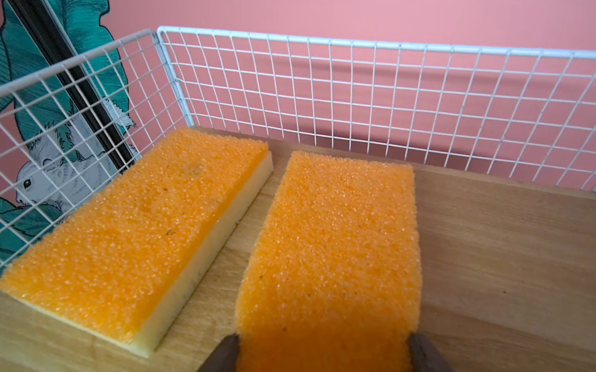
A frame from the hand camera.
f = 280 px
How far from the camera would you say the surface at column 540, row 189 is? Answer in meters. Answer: About 0.152m.
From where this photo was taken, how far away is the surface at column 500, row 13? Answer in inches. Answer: About 9.5in.
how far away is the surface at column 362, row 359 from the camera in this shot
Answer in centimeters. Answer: About 8.0cm.
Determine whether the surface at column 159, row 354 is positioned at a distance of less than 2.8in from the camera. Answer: No.
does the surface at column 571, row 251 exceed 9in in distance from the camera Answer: No.
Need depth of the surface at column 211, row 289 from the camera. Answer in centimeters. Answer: About 12.9cm.
